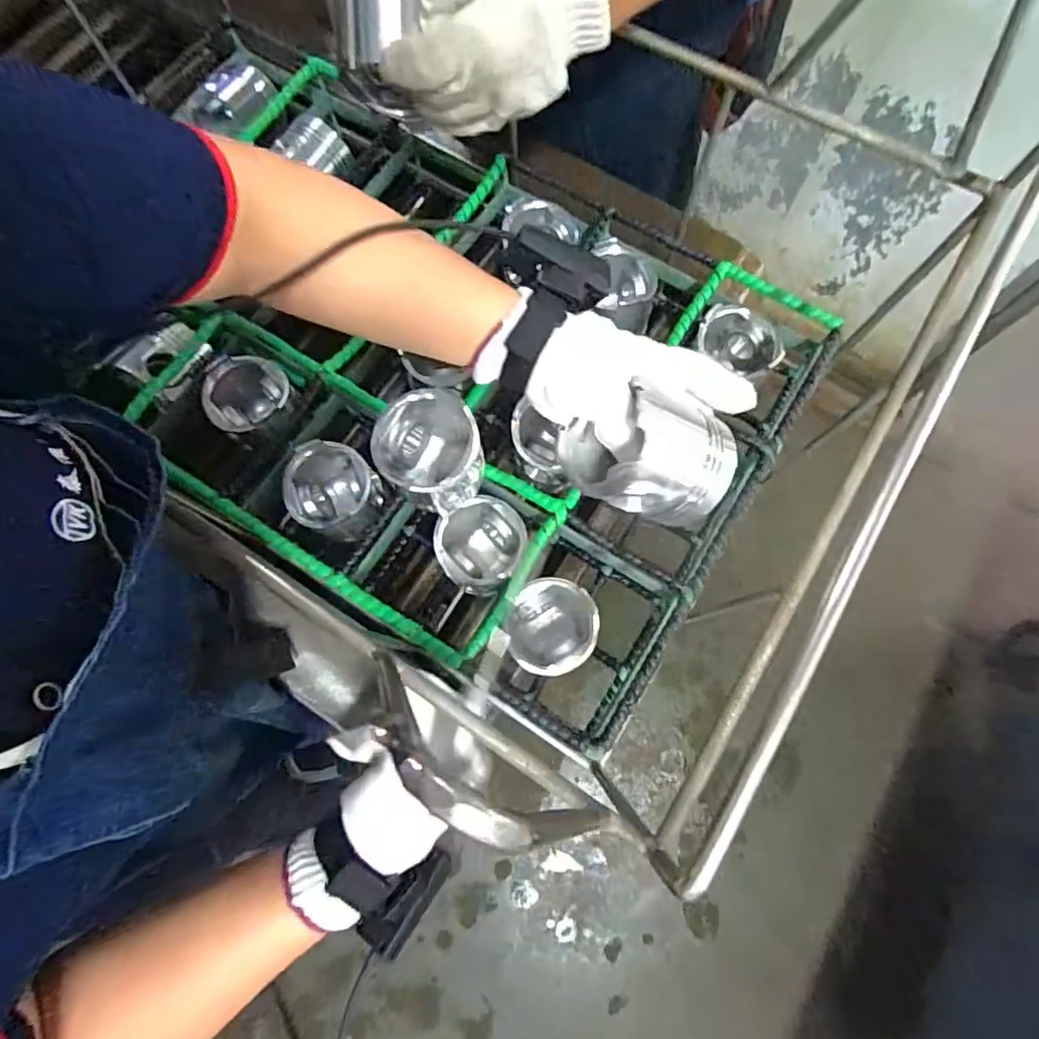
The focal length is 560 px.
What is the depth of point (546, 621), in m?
0.478
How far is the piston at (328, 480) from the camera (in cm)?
55.1
